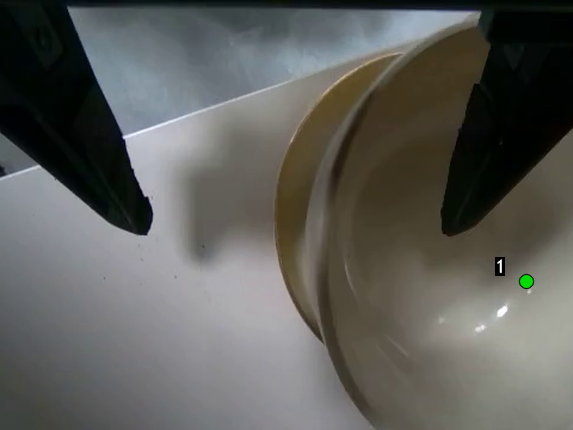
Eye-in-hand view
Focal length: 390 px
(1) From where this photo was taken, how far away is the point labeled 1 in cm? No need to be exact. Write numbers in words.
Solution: Sixteen centimetres.
